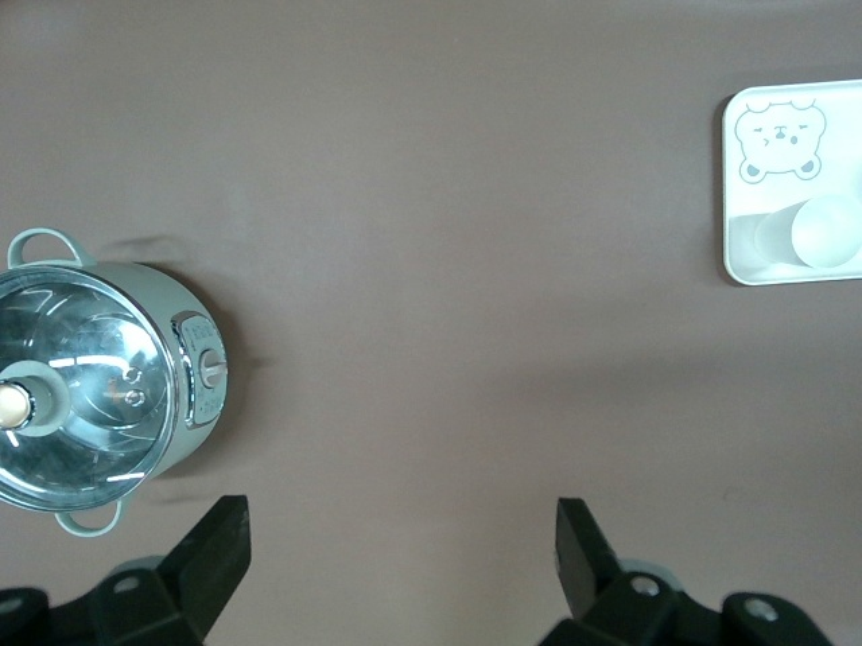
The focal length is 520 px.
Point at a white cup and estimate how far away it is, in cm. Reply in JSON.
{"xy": [815, 232], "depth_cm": 52.7}
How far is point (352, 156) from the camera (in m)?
0.601
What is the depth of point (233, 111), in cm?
59.8
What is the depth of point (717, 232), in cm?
60.6
